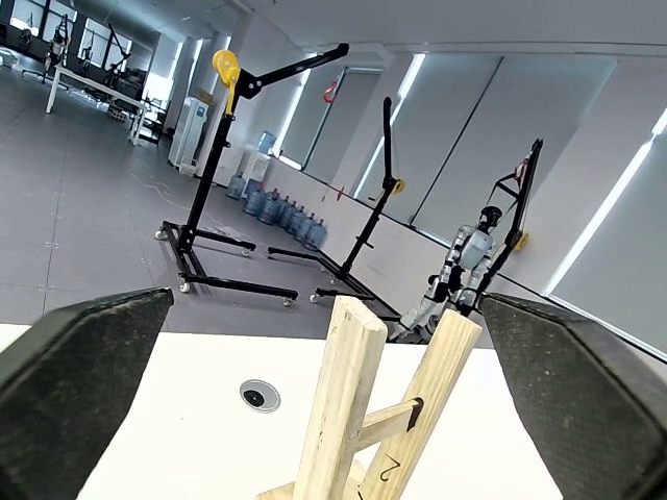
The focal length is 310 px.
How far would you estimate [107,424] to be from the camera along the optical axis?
73 millimetres

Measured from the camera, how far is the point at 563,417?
0.213ft

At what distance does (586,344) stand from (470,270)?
224.9 cm

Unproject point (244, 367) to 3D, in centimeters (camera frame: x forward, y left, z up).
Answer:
(46.1, 12.9, -13.7)

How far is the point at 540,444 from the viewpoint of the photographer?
7.1cm

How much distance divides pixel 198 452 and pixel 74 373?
311 millimetres

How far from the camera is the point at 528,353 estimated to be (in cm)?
7.5

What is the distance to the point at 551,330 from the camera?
0.229 feet

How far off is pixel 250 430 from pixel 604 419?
14.90 inches

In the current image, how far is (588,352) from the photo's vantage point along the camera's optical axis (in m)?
0.061

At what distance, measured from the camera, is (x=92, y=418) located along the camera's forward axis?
68 mm

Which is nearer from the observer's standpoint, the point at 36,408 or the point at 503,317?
the point at 36,408

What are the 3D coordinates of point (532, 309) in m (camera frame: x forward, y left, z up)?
(0.078, -0.049, -0.009)

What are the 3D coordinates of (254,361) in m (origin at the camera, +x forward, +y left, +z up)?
(0.481, 0.119, -0.135)

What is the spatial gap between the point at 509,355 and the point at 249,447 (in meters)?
0.343

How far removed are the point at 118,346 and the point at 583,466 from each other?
0.103 metres

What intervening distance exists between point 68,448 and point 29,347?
21 mm

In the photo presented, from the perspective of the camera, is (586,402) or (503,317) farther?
(503,317)

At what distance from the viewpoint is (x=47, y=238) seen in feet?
5.928

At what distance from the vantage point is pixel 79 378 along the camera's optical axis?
6.5 cm

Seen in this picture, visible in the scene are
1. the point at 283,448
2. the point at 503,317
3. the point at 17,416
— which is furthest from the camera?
the point at 283,448

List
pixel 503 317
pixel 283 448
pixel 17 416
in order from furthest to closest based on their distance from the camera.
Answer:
pixel 283 448 > pixel 503 317 > pixel 17 416

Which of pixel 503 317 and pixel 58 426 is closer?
pixel 58 426
